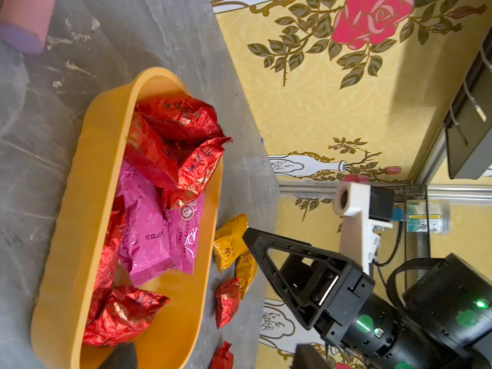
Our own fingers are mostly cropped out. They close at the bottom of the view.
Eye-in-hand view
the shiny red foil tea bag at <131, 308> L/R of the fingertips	left
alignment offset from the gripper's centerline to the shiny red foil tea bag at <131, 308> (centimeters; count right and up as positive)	-6.8, -9.1
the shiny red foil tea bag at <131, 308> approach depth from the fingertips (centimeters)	10.9
